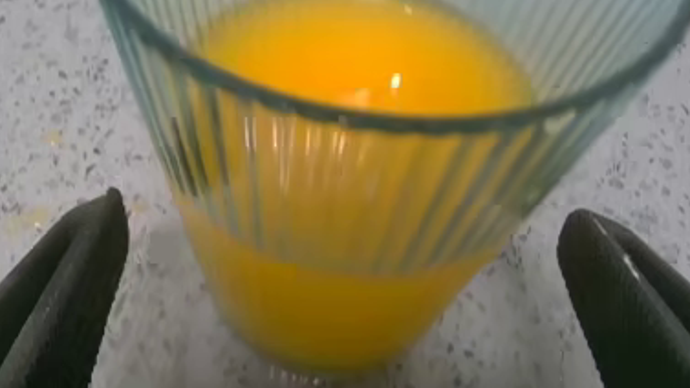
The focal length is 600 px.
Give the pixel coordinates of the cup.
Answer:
[392,105]

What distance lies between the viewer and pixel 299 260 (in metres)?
0.092

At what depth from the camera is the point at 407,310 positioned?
4.46 inches

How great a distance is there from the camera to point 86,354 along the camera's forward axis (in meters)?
0.095

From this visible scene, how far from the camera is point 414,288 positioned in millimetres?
102

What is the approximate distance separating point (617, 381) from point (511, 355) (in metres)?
0.062

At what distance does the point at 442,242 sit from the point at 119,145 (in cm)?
13.4

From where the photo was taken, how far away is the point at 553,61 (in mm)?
118

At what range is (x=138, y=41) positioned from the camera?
6.9cm

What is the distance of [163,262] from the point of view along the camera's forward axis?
16.7 cm

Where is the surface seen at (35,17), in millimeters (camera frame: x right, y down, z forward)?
(-115, -66, 217)

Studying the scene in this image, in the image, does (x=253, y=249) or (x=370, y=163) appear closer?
(x=370, y=163)

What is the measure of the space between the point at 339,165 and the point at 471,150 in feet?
0.048

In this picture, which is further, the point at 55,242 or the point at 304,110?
the point at 55,242

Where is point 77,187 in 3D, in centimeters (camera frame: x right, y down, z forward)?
(-8.2, -0.2, 17.7)

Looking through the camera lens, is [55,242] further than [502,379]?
No

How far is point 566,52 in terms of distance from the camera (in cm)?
11.5

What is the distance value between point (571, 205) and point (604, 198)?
0.012m
